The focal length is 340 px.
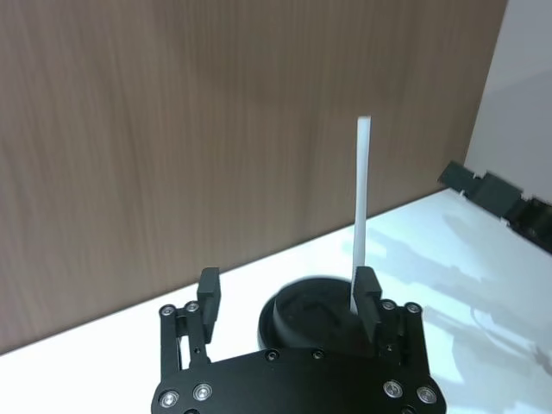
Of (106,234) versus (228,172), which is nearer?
(106,234)

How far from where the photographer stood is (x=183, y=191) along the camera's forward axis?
0.321m

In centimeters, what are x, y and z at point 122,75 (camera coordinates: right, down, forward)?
(-11.3, -10.0, 24.8)

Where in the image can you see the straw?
(360, 208)

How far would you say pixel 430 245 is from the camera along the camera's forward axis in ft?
1.600

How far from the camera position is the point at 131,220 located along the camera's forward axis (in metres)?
0.302

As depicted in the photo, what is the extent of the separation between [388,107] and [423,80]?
7.6cm

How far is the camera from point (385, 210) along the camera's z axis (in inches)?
22.25

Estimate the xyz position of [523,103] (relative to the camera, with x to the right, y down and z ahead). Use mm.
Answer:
(410, -180, 560)

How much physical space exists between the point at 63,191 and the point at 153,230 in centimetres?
8.5

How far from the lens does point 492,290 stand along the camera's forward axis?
0.401 metres

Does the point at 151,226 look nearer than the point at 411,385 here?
No

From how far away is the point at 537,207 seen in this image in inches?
8.66

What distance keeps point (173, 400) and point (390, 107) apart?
0.451m

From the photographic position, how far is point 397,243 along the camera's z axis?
1.601 feet

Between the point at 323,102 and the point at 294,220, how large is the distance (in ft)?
0.488

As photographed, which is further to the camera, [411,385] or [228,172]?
[228,172]

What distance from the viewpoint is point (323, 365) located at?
10.1 centimetres
